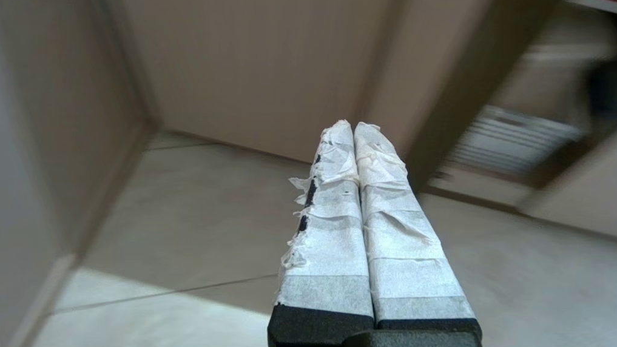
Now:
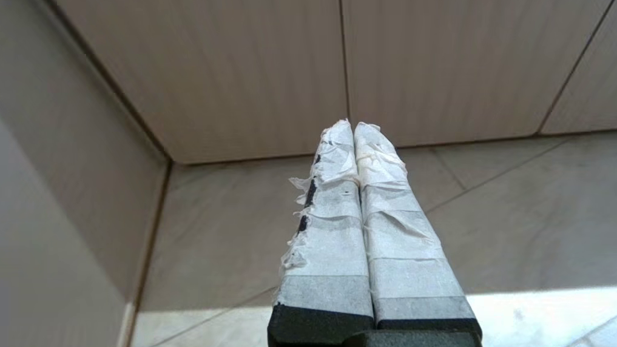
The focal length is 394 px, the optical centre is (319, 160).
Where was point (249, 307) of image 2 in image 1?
[193, 296]
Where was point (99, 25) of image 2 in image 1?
out of view
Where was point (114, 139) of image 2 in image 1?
[104, 83]
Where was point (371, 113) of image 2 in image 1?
hidden
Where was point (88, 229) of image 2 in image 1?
[48, 171]
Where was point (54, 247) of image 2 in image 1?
[5, 183]
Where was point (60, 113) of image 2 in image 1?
[56, 43]
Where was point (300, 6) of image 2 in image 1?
[344, 21]
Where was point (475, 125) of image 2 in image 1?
[468, 185]
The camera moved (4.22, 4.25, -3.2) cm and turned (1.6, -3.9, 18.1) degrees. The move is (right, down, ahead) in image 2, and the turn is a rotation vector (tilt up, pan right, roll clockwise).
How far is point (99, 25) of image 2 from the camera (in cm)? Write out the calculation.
In image 1: out of view, so can't triangulate
Estimated depth ≈ 60.1 cm
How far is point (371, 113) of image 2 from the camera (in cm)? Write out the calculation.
In image 1: hidden, so can't triangulate
Estimated depth ≈ 81.6 cm
